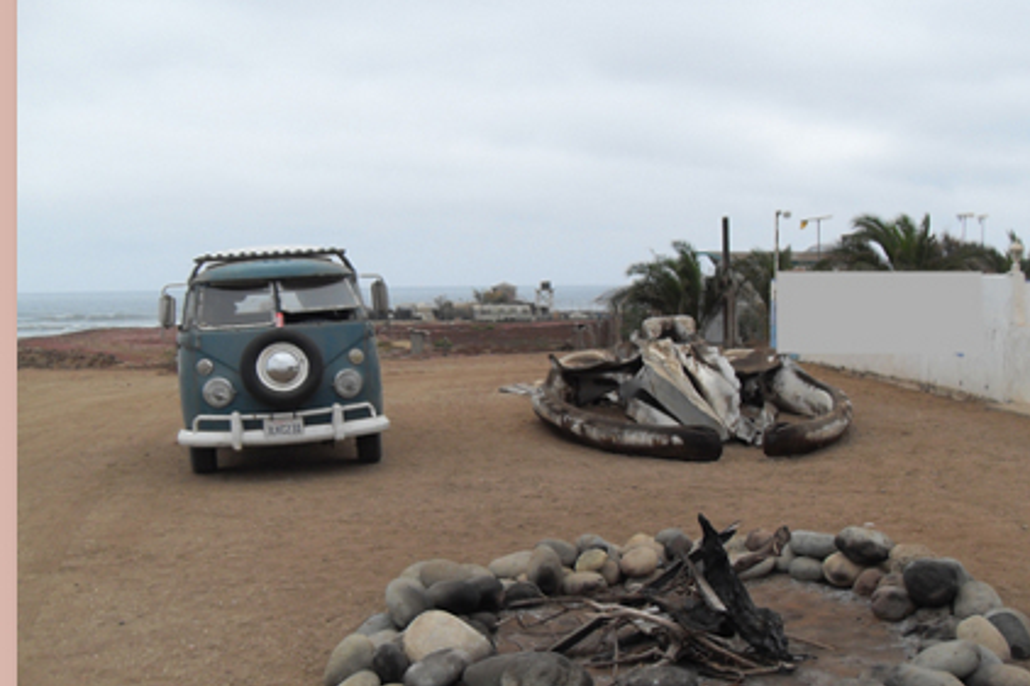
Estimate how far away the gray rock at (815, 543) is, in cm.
637.9
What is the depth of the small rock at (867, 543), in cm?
603.5
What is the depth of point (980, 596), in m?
5.332
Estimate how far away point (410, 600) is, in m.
5.305
